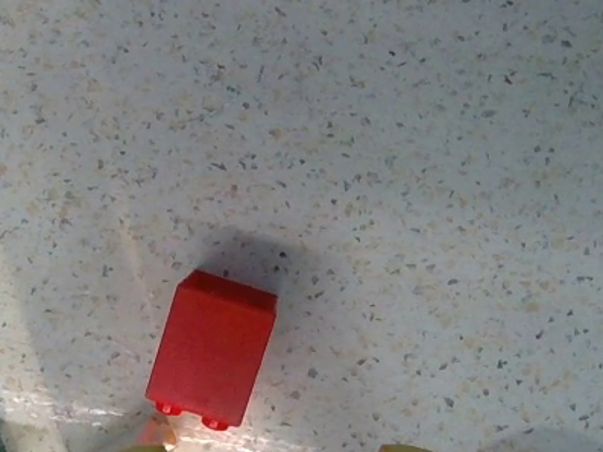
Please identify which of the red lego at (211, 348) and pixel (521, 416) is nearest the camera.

red lego at (211, 348)

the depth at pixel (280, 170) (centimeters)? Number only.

20.8

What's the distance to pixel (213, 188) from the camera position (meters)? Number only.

0.208

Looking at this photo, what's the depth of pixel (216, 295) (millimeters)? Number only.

181

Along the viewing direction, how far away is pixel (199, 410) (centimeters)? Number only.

18.1

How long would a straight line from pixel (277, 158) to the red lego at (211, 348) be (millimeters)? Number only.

70

